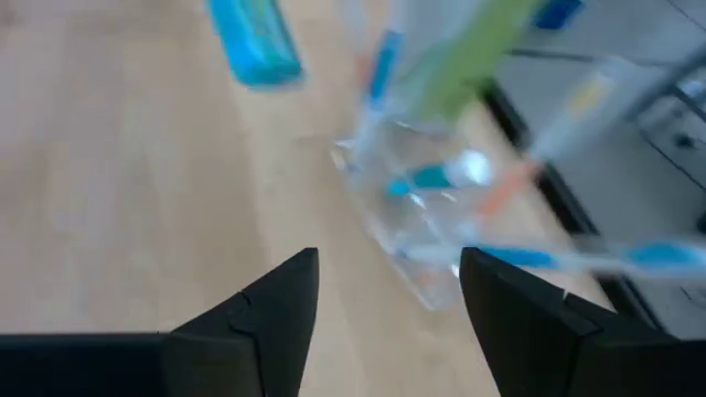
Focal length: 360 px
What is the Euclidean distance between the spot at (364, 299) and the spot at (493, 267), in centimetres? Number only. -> 19.5
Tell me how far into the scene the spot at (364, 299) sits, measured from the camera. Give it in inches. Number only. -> 10.7
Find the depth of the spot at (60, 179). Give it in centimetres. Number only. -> 25.6
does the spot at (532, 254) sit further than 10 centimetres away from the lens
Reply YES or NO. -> YES
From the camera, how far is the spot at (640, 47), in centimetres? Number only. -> 290.4
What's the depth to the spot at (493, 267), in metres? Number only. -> 0.089
